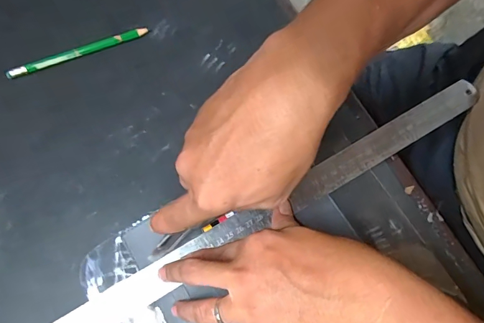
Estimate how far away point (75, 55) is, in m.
0.38
